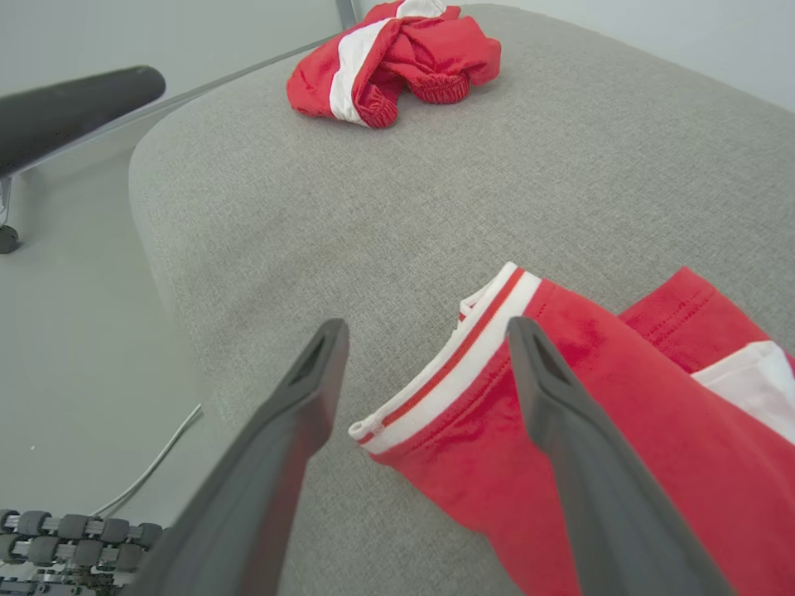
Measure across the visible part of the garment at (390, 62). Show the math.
Real size ~ 16.8 cm
Opposite edges: (289, 99), (480, 30)
Apparent size = sqrt((480 - 289)**2 + (99 - 30)**2) = 203 px
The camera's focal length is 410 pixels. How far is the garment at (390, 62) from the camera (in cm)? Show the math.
Depth = focal length * real size / apparent size = 410 * 16.8 / 203 = 33.9 cm
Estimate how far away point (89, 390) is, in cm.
61.0
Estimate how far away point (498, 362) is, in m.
0.149
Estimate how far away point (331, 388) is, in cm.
9.1
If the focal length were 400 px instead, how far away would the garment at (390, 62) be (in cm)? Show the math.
Depth = focal length * real size / apparent size = 400 * 16.8 / 203 = 33.1 cm
